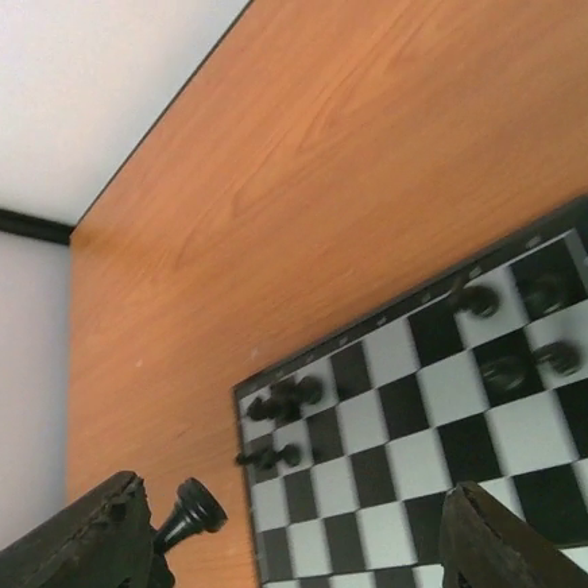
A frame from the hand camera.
The side of the gripper that the small black pawn seen at (561, 356) is on is the right.
Along the gripper's pointing direction, the small black pawn seen at (561, 356) lies ahead of the fingertips by 123mm.
